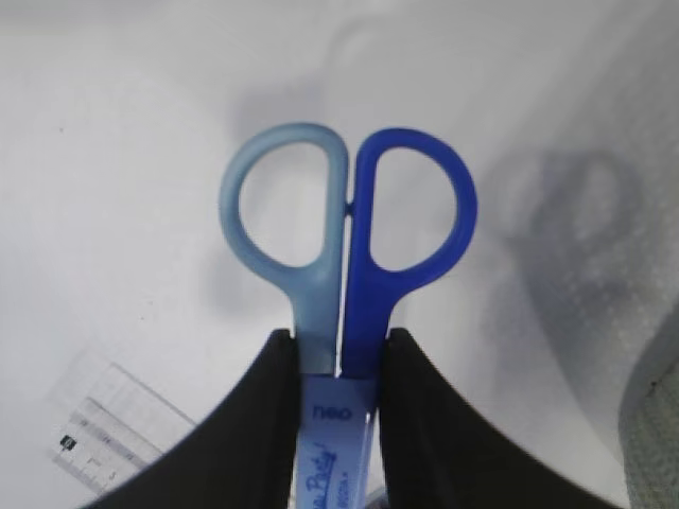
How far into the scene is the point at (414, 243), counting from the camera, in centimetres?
Roughly 18.1 centimetres.
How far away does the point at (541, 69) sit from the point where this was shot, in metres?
Around 0.166 metres.
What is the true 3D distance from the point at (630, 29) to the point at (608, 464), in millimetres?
154 millimetres
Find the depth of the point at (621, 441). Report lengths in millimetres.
Looks like 194 millimetres.
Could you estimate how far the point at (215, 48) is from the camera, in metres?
About 0.169 metres.
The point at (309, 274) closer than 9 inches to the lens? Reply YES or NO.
YES
